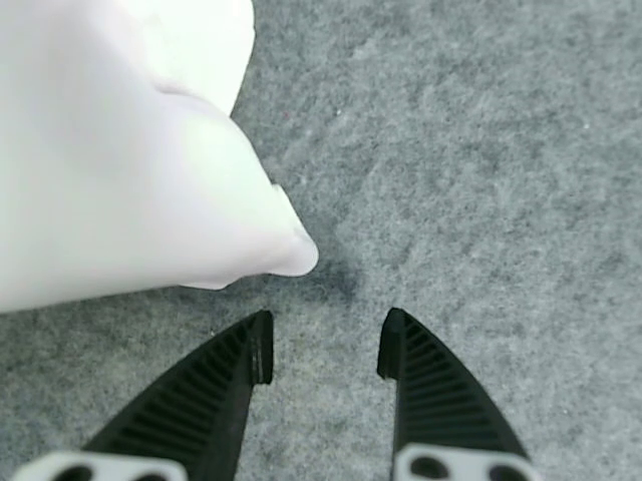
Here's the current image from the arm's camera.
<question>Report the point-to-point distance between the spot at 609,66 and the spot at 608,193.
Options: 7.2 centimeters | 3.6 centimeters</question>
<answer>3.6 centimeters</answer>
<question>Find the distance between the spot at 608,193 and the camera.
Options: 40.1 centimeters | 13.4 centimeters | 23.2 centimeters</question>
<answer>13.4 centimeters</answer>
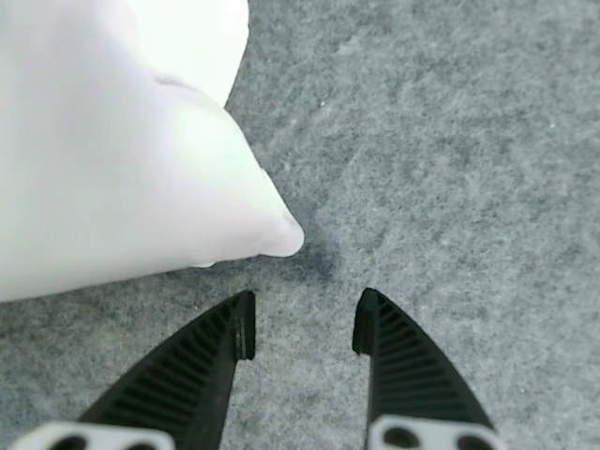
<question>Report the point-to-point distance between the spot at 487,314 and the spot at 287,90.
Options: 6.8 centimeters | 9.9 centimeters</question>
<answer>9.9 centimeters</answer>
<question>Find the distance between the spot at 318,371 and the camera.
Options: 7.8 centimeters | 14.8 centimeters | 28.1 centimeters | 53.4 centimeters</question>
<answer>14.8 centimeters</answer>
